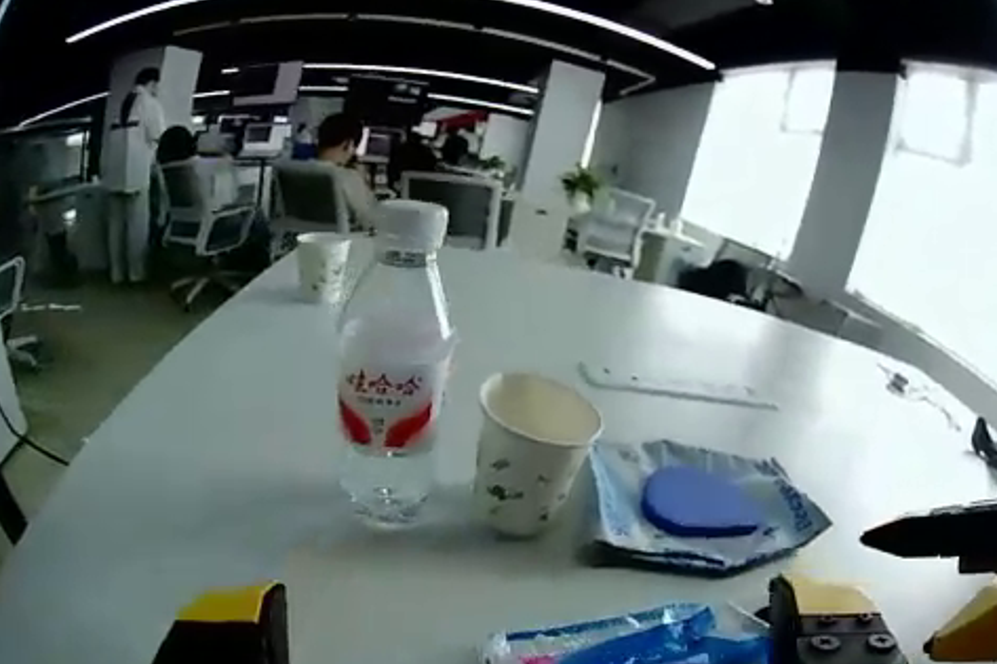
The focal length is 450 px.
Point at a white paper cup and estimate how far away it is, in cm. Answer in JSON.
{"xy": [523, 414], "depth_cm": 27.1}
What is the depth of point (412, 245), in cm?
17.5
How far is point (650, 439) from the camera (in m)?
0.394
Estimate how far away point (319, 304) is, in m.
0.514
